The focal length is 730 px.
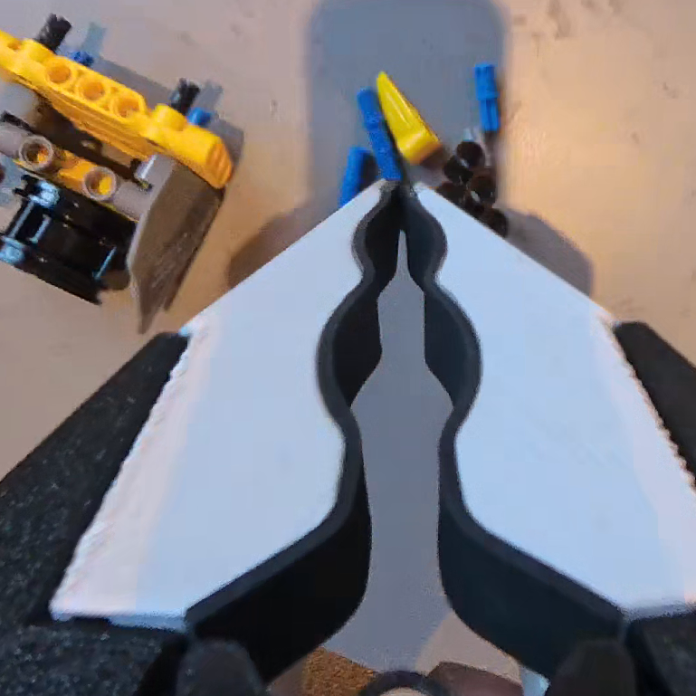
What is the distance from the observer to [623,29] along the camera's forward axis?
0.524 ft

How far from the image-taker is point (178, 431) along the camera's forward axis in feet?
0.277

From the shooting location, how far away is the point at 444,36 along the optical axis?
0.550 feet

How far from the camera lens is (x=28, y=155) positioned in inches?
6.56

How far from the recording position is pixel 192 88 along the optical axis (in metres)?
0.169

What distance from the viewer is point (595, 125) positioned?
0.167 metres

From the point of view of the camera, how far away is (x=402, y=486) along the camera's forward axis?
207 mm
